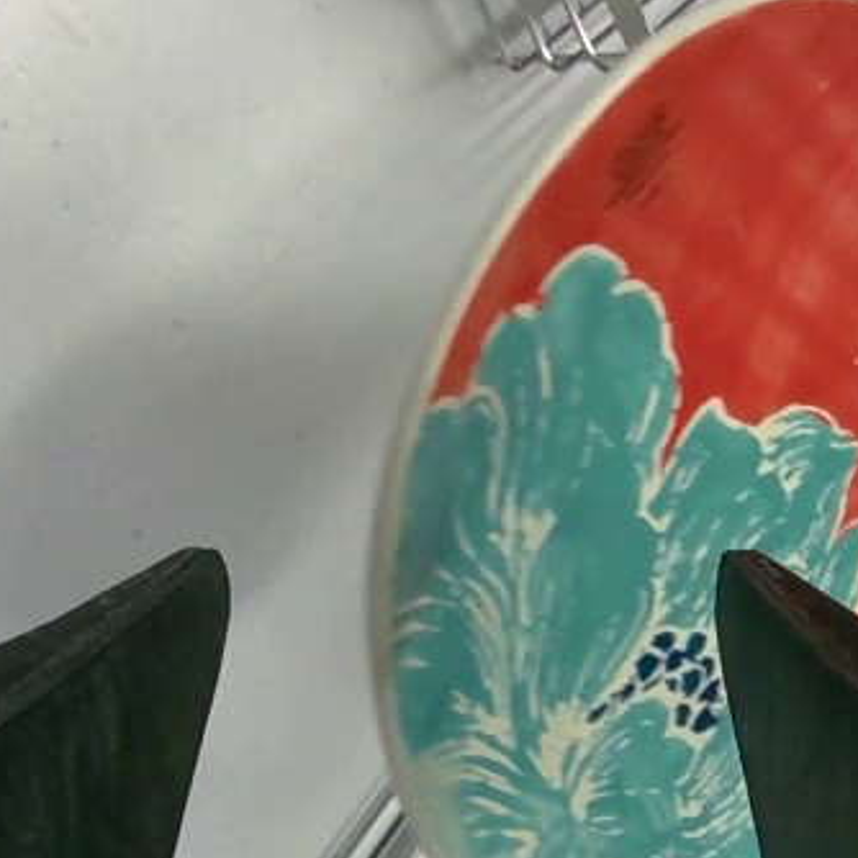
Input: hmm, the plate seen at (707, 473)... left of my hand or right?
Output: That's right.
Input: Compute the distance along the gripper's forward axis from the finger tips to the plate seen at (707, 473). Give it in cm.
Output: About 5.5 centimetres.
